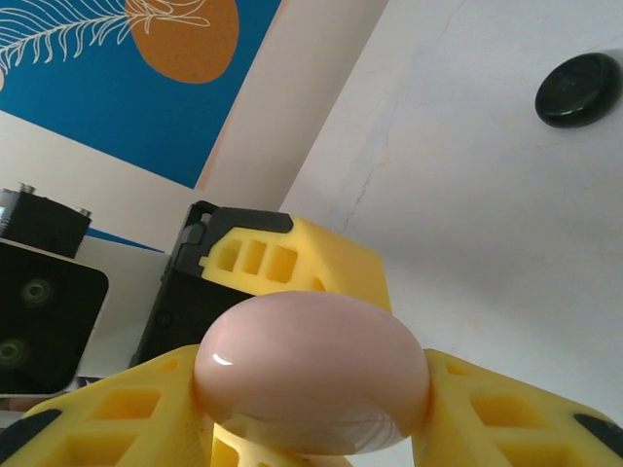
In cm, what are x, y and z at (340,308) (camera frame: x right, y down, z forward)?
(0.6, 1.4, 7.1)

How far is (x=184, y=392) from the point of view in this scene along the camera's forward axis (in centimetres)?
7.0

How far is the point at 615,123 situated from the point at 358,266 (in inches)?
9.17

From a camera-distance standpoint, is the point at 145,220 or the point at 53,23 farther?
the point at 145,220

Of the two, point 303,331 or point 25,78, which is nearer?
point 303,331

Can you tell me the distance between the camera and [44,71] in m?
0.510

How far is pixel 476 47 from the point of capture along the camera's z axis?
1.190 feet

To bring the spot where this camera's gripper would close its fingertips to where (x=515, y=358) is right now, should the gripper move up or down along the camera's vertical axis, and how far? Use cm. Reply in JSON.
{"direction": "down", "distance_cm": 4.4}

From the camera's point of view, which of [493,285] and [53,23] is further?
[53,23]

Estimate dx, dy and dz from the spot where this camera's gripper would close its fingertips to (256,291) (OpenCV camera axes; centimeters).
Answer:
(-1.7, -1.7, 1.7)

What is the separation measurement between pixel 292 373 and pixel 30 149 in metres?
0.629

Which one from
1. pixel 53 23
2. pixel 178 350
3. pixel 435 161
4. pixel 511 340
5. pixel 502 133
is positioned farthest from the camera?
pixel 53 23

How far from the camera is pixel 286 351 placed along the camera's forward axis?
66 millimetres

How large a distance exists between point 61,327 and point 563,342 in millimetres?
244

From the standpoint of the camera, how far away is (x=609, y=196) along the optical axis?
0.221 meters

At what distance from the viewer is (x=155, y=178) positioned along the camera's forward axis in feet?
1.993

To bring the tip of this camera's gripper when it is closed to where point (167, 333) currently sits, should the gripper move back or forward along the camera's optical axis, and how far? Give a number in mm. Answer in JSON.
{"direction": "forward", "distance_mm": 48}

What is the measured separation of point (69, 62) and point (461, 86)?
506 mm

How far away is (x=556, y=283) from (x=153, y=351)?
0.741ft

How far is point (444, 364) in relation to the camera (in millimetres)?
81

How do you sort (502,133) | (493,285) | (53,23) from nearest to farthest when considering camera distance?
(493,285) < (502,133) < (53,23)

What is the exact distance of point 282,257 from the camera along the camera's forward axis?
108 millimetres

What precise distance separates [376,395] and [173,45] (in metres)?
0.607

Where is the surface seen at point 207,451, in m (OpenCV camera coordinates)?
(-0.022, 0.048, 0.082)

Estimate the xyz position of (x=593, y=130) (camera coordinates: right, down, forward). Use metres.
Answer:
(0.182, -0.065, 0.241)

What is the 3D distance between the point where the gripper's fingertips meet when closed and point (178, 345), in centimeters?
7.0

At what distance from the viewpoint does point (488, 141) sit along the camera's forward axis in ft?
1.021
